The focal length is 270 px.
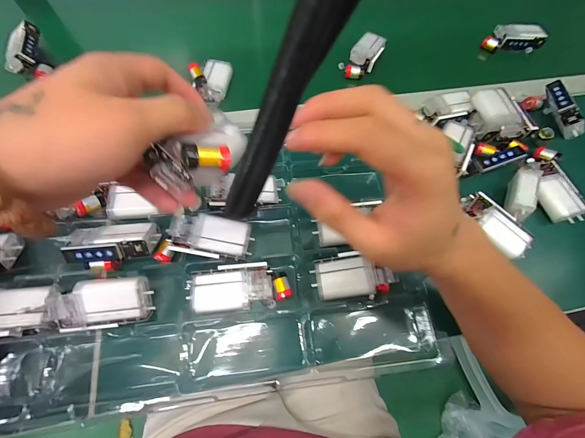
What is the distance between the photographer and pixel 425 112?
38.8cm

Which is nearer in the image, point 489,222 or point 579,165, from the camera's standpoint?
point 489,222

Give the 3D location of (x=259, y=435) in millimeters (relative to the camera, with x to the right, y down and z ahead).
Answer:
(-42, 276, 345)

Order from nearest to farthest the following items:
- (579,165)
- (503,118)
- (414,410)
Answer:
(503,118), (579,165), (414,410)

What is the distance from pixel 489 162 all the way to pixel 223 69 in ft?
1.28

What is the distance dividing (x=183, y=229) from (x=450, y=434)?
102.6 centimetres

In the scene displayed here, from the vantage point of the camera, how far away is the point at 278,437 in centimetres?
34.8

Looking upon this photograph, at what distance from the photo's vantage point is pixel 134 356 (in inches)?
10.79

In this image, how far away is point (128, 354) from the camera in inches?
10.70

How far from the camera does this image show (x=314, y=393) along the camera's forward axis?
0.40m

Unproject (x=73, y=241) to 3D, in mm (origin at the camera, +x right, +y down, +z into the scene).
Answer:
(-217, 22, 268)

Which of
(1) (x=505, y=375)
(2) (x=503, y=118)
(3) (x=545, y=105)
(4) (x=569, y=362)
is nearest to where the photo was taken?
(4) (x=569, y=362)

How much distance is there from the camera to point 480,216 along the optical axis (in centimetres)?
31.6

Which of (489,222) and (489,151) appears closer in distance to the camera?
(489,222)

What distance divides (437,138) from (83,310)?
311 mm

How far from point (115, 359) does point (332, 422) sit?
295 millimetres

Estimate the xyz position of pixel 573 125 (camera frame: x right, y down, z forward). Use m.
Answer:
(0.396, -0.133, 0.382)

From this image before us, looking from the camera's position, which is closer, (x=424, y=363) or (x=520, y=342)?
(x=520, y=342)

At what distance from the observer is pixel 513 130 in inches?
13.73

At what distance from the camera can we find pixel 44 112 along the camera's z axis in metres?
0.12

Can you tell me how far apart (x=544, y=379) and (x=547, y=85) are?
0.42m

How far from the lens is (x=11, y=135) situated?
110 mm

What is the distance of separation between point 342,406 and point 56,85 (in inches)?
18.02
